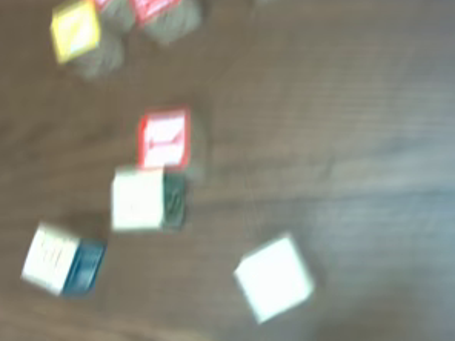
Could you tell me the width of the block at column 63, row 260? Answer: 4 cm
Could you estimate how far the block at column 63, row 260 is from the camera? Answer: 28 cm
